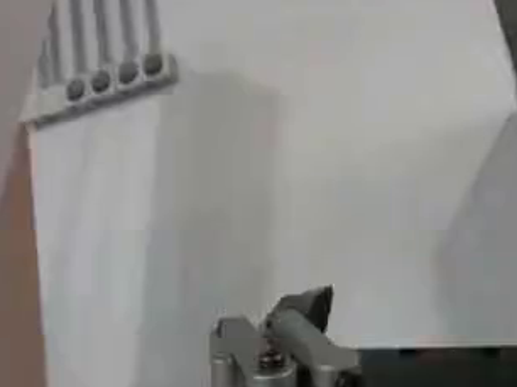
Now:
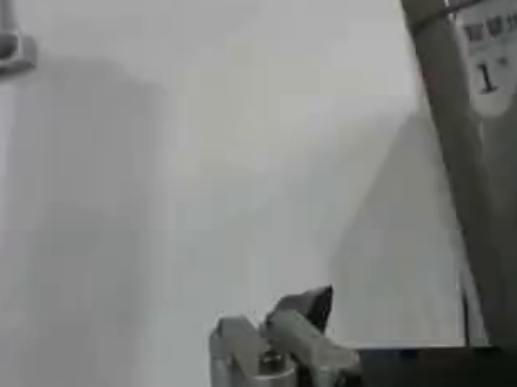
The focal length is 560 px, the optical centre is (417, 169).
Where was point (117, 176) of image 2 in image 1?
[245, 176]
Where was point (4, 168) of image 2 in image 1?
[154, 169]
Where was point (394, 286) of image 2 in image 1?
[496, 281]
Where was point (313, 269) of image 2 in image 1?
[419, 263]
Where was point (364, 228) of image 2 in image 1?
[467, 225]
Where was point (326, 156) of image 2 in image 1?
[431, 156]
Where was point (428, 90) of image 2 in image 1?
out of view
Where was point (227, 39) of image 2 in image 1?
[339, 49]
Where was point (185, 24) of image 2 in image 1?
[301, 37]
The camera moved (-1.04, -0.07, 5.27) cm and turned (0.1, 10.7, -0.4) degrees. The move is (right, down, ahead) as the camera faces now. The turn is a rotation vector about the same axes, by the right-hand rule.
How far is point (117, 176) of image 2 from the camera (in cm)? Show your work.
Match in image 1: (245, 176)
Lens distortion: small
Corrected for the turn = (245, 176) rotated by (-0.1, -10.7, 0.4) degrees = (122, 176)
Disparity in x = 122 - 117 = 5 px, too small to triangulate
Estimated depth ≈ 141.7 cm
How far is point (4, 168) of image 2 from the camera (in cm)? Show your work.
Match in image 1: (154, 169)
Lens distortion: too large to triangulate
Estimated depth ≈ 142.8 cm
